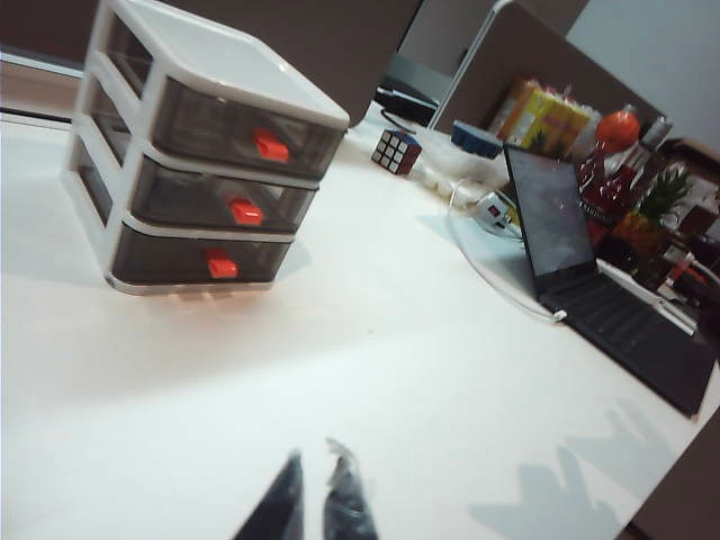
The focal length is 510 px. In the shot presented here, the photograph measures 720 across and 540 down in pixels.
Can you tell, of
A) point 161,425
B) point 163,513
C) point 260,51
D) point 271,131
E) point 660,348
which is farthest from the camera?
point 660,348

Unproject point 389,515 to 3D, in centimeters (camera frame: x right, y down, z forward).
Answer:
(1.2, 14.1, 29.5)

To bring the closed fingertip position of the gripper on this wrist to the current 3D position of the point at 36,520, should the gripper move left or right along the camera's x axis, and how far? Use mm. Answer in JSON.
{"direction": "left", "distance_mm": 129}

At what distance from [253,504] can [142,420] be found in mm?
75

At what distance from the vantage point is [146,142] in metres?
0.306

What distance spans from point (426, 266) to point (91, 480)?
45.2cm

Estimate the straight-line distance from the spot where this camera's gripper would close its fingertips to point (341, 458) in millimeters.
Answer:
232

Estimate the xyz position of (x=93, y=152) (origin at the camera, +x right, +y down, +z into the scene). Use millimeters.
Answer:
(-201, -87, 375)

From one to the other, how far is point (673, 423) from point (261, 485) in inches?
19.75

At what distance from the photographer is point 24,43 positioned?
1.836 ft

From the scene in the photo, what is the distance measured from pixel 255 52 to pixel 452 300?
32.7 centimetres

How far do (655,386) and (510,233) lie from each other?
374 millimetres

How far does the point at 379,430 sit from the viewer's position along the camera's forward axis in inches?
13.80

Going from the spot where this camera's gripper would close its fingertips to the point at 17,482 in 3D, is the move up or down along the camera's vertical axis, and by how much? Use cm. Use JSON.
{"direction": "down", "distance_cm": 5.3}

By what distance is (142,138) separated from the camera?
308mm

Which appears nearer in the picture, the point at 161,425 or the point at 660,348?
the point at 161,425

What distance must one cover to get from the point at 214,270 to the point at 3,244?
132mm

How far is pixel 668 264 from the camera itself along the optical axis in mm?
1028

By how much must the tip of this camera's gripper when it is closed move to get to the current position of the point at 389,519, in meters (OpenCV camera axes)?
(0.021, 0.104, 0.199)

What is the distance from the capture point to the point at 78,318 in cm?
31.2

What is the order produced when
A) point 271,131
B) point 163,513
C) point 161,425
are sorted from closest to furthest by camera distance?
point 163,513, point 161,425, point 271,131

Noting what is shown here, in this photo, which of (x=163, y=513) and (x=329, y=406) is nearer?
(x=163, y=513)

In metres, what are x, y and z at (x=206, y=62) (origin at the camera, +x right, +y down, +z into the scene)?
(-0.099, -0.127, 0.313)

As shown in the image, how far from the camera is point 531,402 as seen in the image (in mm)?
472

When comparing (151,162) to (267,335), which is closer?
(151,162)

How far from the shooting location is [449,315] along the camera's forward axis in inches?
21.42

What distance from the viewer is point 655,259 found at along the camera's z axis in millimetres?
1035
